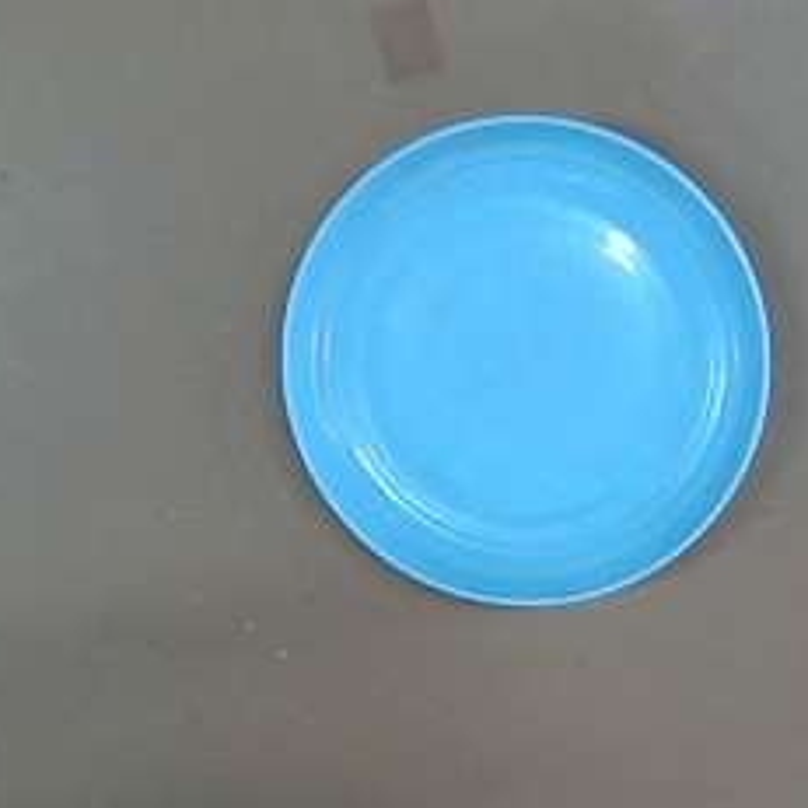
Looking at the picture, what's the actual width of the blue plate at pixel column 526, row 362? No need to be exact. Spell it out.
Answer: twenty centimetres
Say the depth of the blue plate at pixel column 526, row 362. No need to be exact. Spell it out.
Answer: fifty-six centimetres
